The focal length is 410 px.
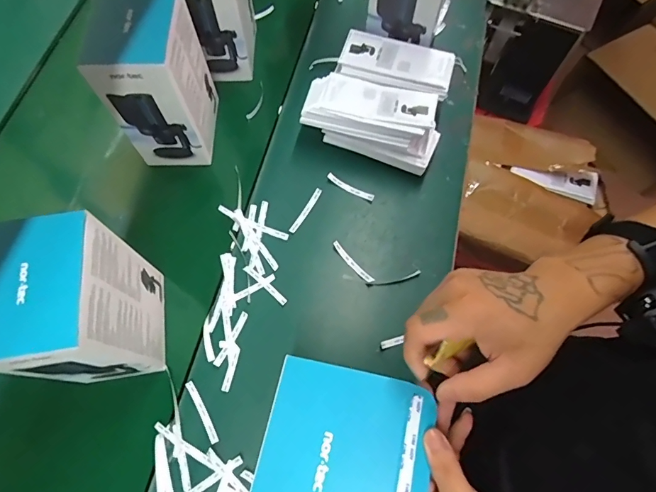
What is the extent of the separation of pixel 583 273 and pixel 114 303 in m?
0.462

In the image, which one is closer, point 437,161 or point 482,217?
point 437,161

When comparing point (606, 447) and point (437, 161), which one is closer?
point (606, 447)

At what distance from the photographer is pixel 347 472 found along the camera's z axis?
1.045ft

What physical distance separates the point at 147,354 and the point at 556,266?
48.3 centimetres

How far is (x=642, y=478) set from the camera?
252 mm

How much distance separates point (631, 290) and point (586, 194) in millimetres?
730

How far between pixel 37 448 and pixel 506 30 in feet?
4.225

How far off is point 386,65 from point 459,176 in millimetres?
225

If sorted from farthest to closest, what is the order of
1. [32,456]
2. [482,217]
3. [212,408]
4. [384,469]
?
1. [482,217]
2. [32,456]
3. [212,408]
4. [384,469]

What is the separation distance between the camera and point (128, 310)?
1.626ft

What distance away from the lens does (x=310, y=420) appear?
0.337 metres

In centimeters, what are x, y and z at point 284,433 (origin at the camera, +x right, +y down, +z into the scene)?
(-3.6, 15.6, 33.7)

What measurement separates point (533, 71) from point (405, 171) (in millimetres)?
528

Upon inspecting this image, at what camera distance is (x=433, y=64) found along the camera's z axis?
69.4 cm

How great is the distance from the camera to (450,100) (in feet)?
2.557

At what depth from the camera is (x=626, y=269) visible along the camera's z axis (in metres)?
0.301

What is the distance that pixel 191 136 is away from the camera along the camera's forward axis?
2.121 ft

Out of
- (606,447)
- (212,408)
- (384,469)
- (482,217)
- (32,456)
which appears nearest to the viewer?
(606,447)

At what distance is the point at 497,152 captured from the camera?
94.5cm

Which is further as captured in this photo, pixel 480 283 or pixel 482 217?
pixel 482 217

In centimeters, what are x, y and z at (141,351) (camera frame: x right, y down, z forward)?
(-24.0, 13.5, 51.4)

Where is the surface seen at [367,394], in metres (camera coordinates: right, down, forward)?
(0.033, 0.123, 0.339)
